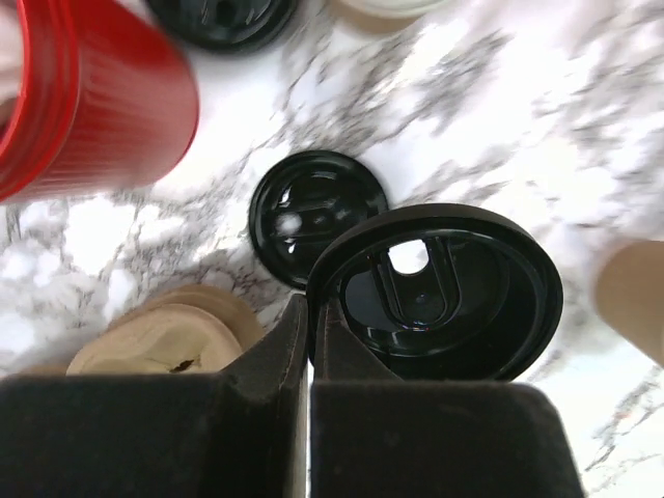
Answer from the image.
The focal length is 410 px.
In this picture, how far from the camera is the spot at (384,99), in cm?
about 26 cm
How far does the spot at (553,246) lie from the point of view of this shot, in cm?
about 28 cm
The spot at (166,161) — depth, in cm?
about 24 cm
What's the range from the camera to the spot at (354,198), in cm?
about 26 cm
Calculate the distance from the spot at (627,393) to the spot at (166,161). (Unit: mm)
about 377 mm
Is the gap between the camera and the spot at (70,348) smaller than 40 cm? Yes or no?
yes
